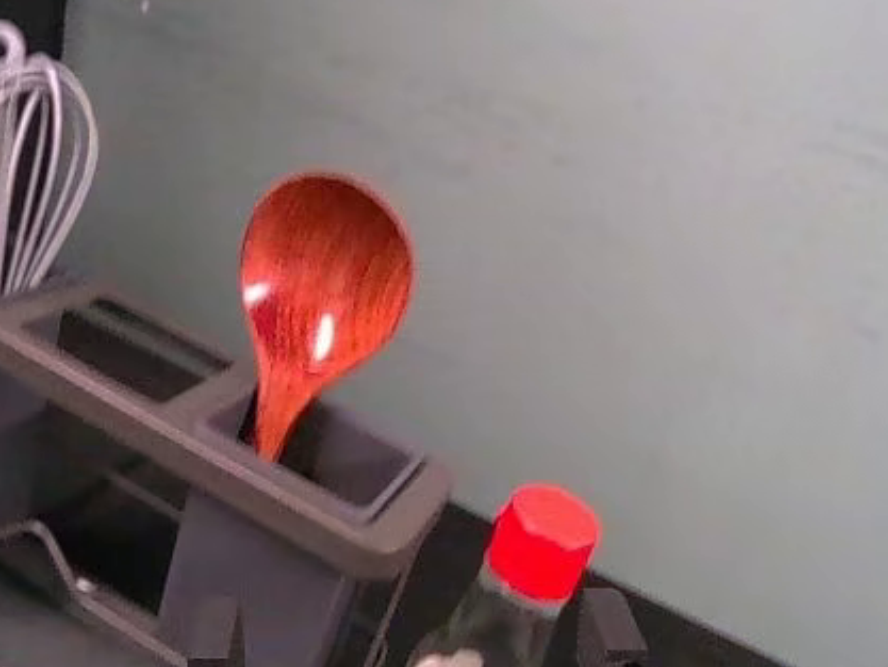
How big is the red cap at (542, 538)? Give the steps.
Actual size ≈ 3.6 cm
Endpoints: (518, 593), (565, 490)
Apparent size = √((565 − 518)² + (593 − 490)²) = 113 px
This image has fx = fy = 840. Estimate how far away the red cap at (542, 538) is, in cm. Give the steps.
Depth = focal length × actual size / apparent size = 840 × 3.6 / 113 = 26.8 cm
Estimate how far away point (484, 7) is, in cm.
75.9
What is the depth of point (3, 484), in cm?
35.2
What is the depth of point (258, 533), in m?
0.263
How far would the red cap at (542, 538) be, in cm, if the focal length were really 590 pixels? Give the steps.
Depth = focal length × actual size / apparent size = 590 × 3.6 / 113 = 18.8 cm
